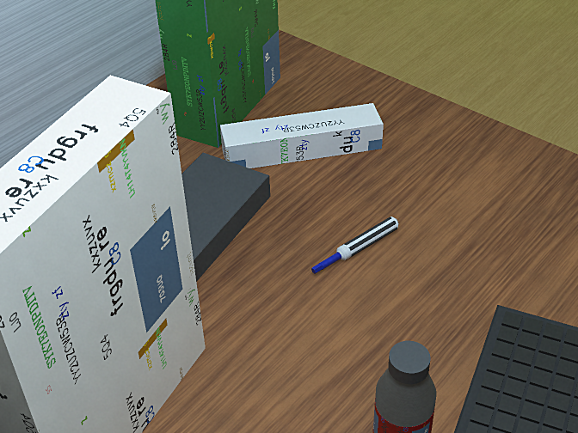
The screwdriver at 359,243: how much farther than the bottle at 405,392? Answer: 25.9 centimetres
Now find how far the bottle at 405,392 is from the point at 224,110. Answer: 49.1 centimetres
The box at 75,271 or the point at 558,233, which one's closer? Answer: the box at 75,271
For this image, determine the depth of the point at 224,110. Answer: 104.5 centimetres
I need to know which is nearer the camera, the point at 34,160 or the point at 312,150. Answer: the point at 34,160
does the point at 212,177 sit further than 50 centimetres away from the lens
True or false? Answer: true
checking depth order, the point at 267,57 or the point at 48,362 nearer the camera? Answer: the point at 48,362
